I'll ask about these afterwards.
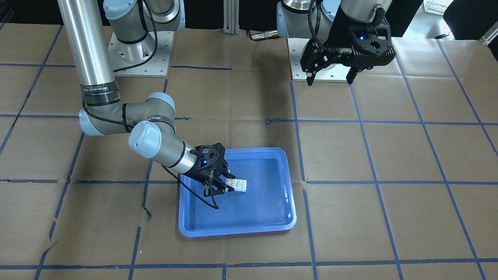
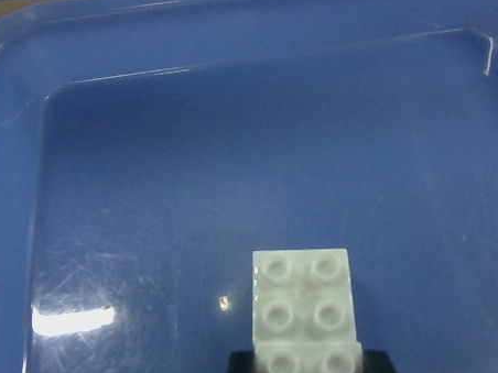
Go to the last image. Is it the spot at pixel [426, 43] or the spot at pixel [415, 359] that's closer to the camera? the spot at pixel [415, 359]
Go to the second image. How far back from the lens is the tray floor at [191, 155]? about 22.1cm
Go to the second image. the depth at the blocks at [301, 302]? about 16.2cm
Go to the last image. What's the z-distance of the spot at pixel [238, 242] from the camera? about 19.7cm
